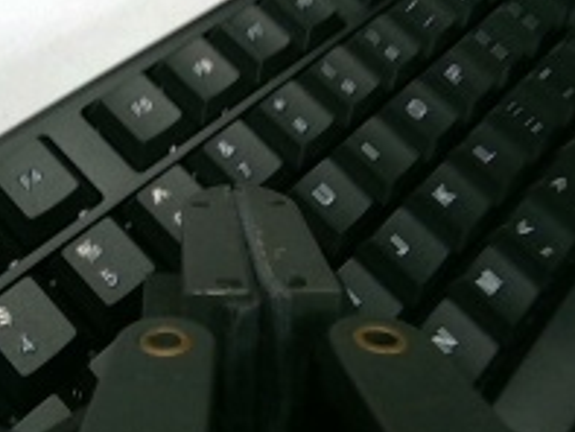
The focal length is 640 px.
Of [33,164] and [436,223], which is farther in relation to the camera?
[436,223]

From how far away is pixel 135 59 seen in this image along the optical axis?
14.1 cm

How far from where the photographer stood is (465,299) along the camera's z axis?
0.460ft

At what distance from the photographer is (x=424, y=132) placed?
157 mm

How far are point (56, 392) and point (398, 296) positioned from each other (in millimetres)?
71

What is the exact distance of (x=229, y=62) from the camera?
149 millimetres

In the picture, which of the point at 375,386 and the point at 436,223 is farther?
the point at 436,223

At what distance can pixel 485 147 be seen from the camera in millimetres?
162

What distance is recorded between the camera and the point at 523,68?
186 mm

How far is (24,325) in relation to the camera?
0.341 ft

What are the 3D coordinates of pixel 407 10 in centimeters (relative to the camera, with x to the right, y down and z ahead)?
(3.1, -5.5, 17.5)

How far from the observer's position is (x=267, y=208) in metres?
0.10

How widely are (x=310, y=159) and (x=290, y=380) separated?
73mm

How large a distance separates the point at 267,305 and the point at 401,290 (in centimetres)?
6.4

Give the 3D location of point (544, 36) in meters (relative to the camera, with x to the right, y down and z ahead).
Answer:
(0.071, -0.051, 0.190)

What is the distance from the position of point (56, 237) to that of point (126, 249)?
1.4cm

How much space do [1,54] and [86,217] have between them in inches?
2.53

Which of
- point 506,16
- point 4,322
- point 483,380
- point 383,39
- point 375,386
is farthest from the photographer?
point 506,16

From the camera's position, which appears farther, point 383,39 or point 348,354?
point 383,39

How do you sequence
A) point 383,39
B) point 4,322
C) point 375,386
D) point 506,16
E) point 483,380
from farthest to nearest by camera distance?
point 506,16 > point 383,39 > point 483,380 > point 4,322 > point 375,386

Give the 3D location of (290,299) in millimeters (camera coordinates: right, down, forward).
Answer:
(0, 10, 79)

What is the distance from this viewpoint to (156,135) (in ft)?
0.42

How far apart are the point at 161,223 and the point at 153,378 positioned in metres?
0.06
